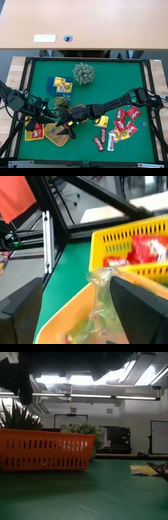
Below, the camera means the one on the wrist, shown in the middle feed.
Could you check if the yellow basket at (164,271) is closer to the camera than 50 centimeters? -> yes
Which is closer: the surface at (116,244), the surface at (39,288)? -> the surface at (39,288)
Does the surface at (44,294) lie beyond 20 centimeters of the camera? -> yes
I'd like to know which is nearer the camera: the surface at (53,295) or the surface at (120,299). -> the surface at (120,299)
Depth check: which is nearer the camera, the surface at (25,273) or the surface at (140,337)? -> the surface at (140,337)
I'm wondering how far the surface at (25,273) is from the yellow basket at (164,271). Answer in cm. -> 178.0 centimeters
